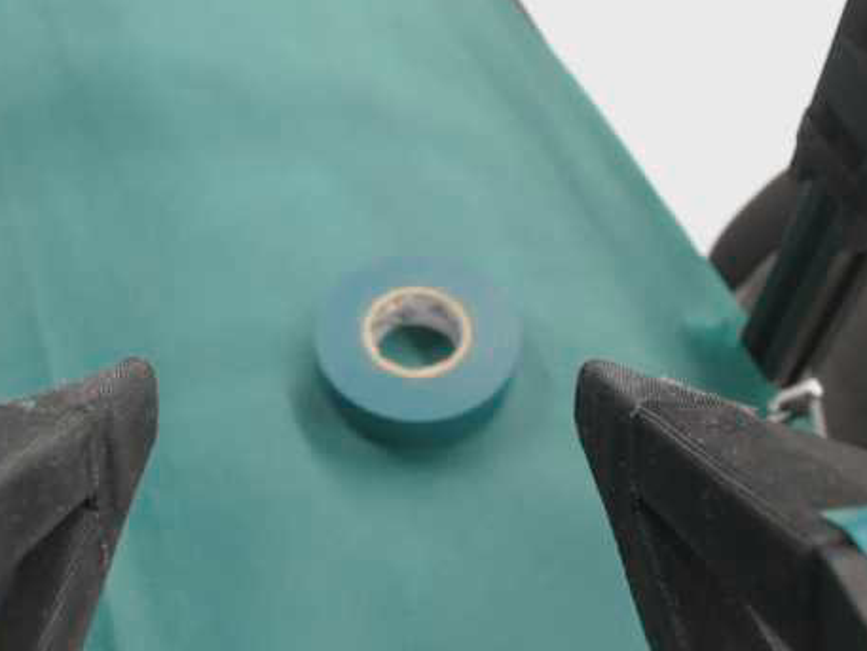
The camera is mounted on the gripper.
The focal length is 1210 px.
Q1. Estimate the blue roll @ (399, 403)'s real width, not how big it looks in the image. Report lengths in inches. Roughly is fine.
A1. 3 in

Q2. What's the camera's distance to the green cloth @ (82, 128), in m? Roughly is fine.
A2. 0.50 m

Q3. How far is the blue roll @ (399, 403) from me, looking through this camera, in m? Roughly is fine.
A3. 0.41 m

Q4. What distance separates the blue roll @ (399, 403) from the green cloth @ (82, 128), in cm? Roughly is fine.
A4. 19 cm

